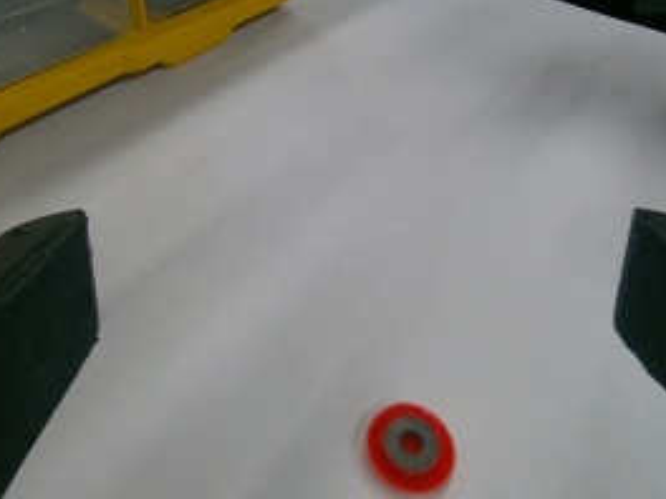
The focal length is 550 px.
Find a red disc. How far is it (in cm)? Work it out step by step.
Pixel: (409, 442)
Edges: (369, 448), (452, 448)
Apparent size = 452 - 369 = 83 px
Physical size ≈ 2.8 cm
Depth = focal length · physical size / apparent size = 550 · 2.8 / 83 = 18.6 cm
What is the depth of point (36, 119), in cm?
29.5
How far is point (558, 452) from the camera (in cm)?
18.8
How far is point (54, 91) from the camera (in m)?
0.288
